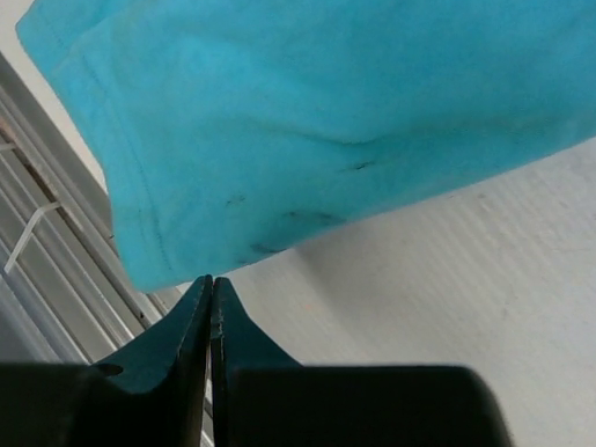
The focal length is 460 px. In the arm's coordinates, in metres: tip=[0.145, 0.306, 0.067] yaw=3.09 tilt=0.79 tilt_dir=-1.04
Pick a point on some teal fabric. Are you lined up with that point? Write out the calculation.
Teal fabric: at (266, 100)
Where the gripper would land, going straight down: (262, 258)
Gap right in the image ~ 0.003 m
Gap up in the image ~ 0.060 m
Image right, in the arm's axes = (cos(yaw), sin(yaw)) = (cos(3.09), sin(3.09)) = (-0.999, 0.052)
Image up, in the arm's axes = (-sin(yaw), cos(yaw)) = (-0.052, -0.999)
Move = gap right * image right + gap up * image up = 0.003 * (-0.999, 0.052) + 0.060 * (-0.052, -0.999) = (-0.006, -0.060) m
Target = tip + move = (0.145, 0.306) + (-0.006, -0.060) = (0.139, 0.246) m
Distance to move = sqrt((-0.006)**2 + (-0.060)**2) = 0.060 m
Lined up (within 0.02 m)? 0.060 >= 0.02, so no
